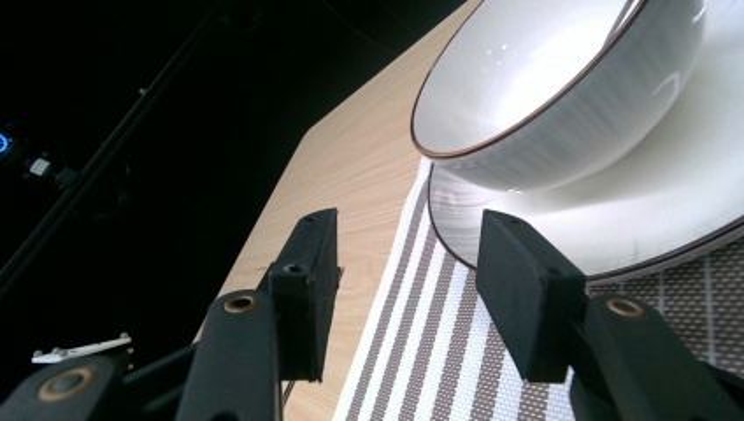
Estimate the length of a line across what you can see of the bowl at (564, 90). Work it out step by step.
Actual size: about 10.9 cm
Edge pixels: (418, 96), (678, 96)
Apparent size = 678 - 418 = 260 px
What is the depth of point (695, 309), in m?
0.122
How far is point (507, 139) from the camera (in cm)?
12.4
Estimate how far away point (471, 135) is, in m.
0.203
